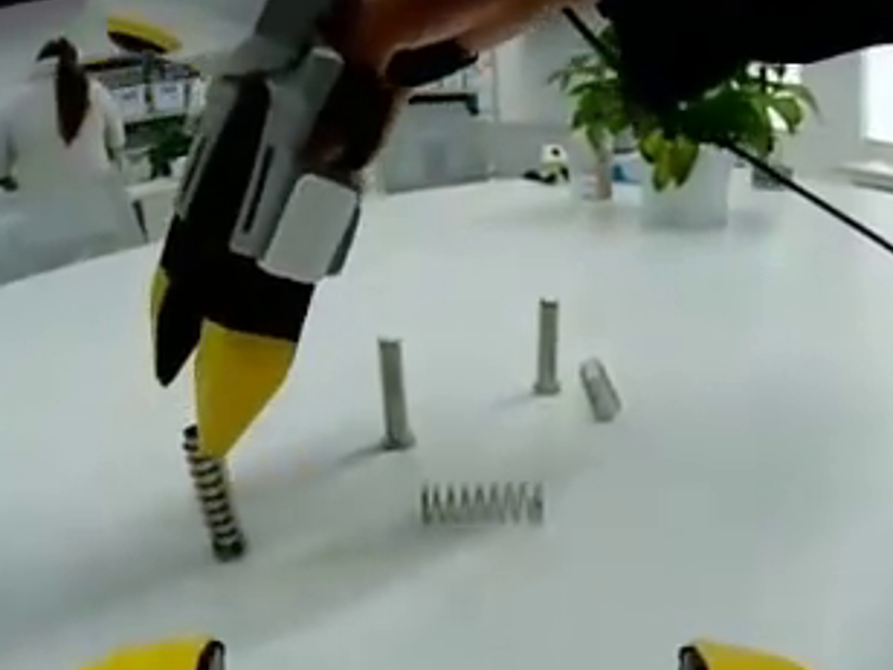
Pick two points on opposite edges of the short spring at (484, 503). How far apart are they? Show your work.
True size ~ 5.4 cm
Edges: (421, 503), (543, 503)
Apparent size = 543 - 421 = 122 px
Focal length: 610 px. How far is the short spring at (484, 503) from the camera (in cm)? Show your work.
Distance = focal length * true size / apparent size = 610 * 5.4 / 122 = 27.0 cm
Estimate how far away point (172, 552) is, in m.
0.236
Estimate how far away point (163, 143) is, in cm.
304.5
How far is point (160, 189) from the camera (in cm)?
257.3
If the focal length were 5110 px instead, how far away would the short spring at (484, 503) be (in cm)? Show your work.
Distance = focal length * true size / apparent size = 5110 * 5.4 / 122 = 226.2 cm
